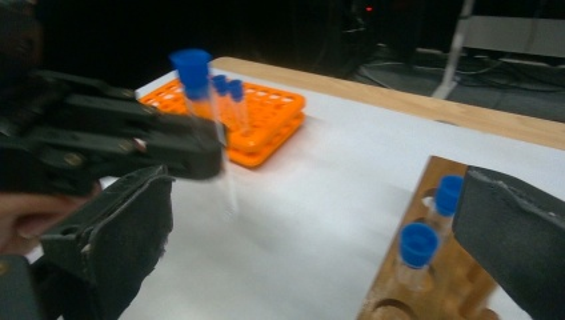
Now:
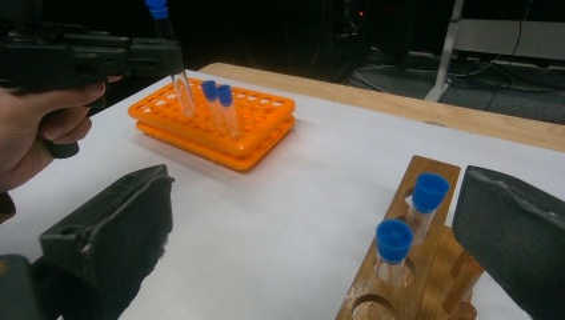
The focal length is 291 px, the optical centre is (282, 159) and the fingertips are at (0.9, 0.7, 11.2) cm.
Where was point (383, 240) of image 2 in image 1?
[407, 245]
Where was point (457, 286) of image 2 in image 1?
[475, 290]
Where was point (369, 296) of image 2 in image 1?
[389, 301]
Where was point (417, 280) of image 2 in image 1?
[438, 285]
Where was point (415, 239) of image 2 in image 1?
[439, 244]
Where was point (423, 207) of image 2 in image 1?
[446, 210]
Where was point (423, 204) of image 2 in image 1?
[446, 207]
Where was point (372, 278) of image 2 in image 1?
[391, 282]
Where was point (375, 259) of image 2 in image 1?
[394, 262]
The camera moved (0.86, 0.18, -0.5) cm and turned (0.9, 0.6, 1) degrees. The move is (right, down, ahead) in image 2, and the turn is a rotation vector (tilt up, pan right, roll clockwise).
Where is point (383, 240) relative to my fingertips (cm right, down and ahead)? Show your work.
Match in image 1: (407, 245)
Lens distortion: small
With the camera's turn undone = (407, 245) rotated by (-0.9, -0.6, -1) degrees = (406, 247)
Shift in x = 406 - 383 = 23 px
Pixels from centre = 406 - 282 = 124 px
Depth = (focal length * move right - pixels from centre * move ahead) / shift = (291 * 0.86 - 124 * (-0.5)) / 23 = (250.26 - (-62)) / 23 = 312.26 / 23 = 13.6 cm
Right of the camera = (x - centre x) * depth / focal length = (383 - 282) * 13.6 / 291 = 4.7 cm
Down from the camera = (y - centre y) * depth / focal length = (240 - 159) * 13.6 / 291 = 3.8 cm
From the fingertips = (right, down, depth) - fingertips = (4.7, 3.8, 13.6) - (0.9, 0.7, 11.2) = (3.8, 3.1, 2.4) cm
Between the fingers? no
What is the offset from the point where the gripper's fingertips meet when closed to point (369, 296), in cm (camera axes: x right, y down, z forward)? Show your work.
Match in image 1: (389, 301)
Lens distortion: small
With the camera's turn undone = (389, 301) rotated by (-0.9, -0.6, -1) degrees = (389, 304)
Shift in x = 389 - 369 = 20 px
Pixels from centre = 389 - 282 = 107 px
Depth = (focal length * move right - pixels from centre * move ahead) / shift = (291 * 0.86 - 107 * (-0.5)) / 20 = (250.26 - (-53.5)) / 20 = 303.76 / 20 = 15.2 cm
Right of the camera = (x - centre x) * depth / focal length = (369 - 282) * 15.2 / 291 = 4.5 cm
Down from the camera = (y - centre y) * depth / focal length = (296 - 159) * 15.2 / 291 = 7.2 cm
From the fingertips = (right, down, depth) - fingertips = (4.5, 7.2, 15.2) - (0.9, 0.7, 11.2) = (3.6, 6.5, 4.0) cm
Between the fingers? no
